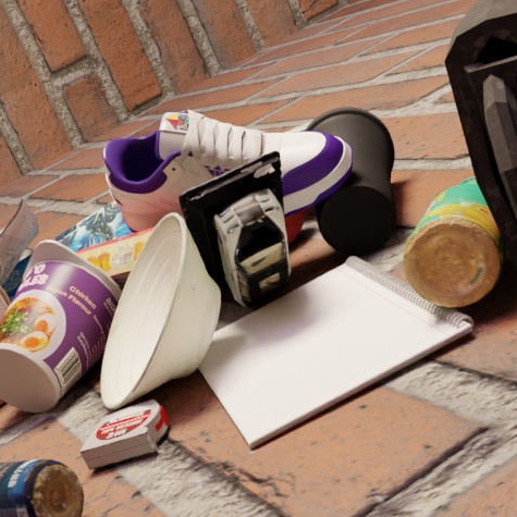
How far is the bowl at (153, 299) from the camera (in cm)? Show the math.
Edges: (183, 218), (107, 409)
True size across the line of sight ≈ 17.7 cm
Size in pixels = √((183 - 107)² + (409 - 218)²) = 206 px
Focal length ≈ 1000 px
Depth = focal length × true size / size in pixels = 1000 × 17.7 / 206 = 85.9 cm
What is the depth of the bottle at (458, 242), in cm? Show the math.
Edges: (465, 179), (465, 306)
True size across the line of sight ≈ 10.0 cm
Size in pixels = 306 - 179 = 127 px
Depth = focal length × true size / size in pixels = 1000 × 10.0 / 127 = 78.7 cm
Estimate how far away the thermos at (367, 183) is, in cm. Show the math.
Edges: (347, 108), (362, 256)
True size across the line of sight ≈ 15.2 cm
Size in pixels = √((362 - 347)² + (256 - 108)²) = 149 px
Depth = focal length × true size / size in pixels = 1000 × 15.2 / 149 = 102.0 cm
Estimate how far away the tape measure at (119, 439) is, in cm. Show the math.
Edges: (80, 449), (168, 421)
True size across the line of sight ≈ 7.2 cm
Size in pixels = √((168 - 80)² + (449 - 421)²) = 92 px
Depth = focal length × true size / size in pixels = 1000 × 7.2 / 92 = 78.3 cm
